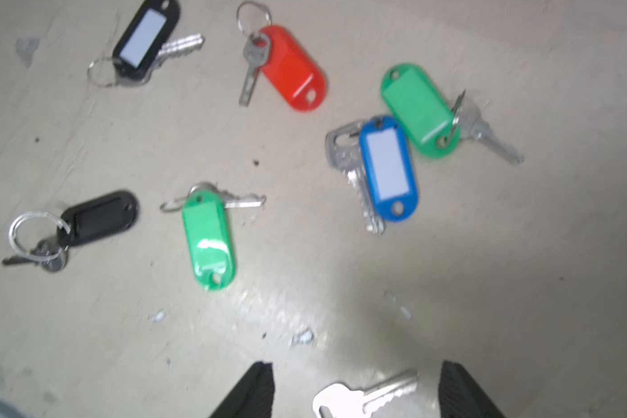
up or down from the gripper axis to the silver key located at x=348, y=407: down
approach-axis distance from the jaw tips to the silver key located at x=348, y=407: 0.029 metres
